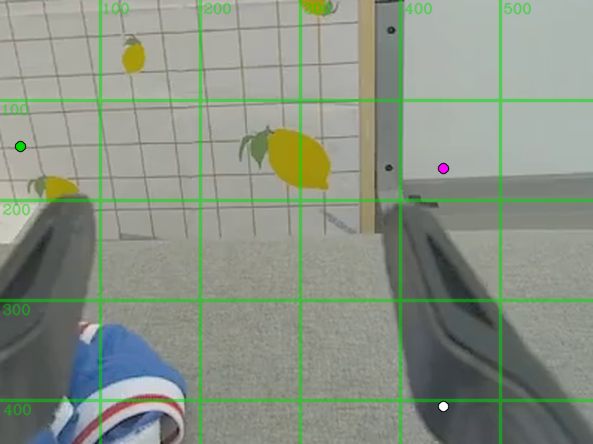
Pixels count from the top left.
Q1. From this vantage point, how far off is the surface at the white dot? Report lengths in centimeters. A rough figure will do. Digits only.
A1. 9

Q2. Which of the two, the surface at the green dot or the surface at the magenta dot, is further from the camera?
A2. surface at the magenta dot

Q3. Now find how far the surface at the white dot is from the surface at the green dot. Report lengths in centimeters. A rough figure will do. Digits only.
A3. 100

